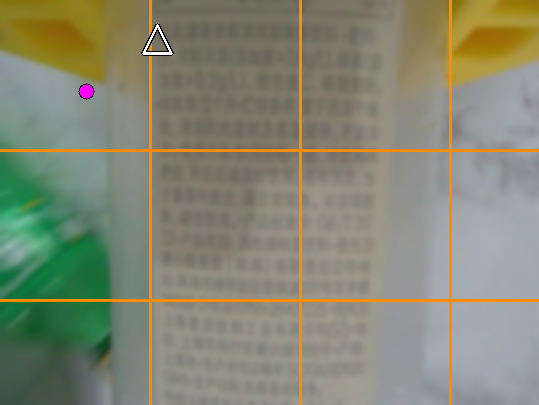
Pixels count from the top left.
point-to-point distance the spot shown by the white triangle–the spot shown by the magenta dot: 163 millimetres
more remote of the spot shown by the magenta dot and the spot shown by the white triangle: The spot shown by the magenta dot
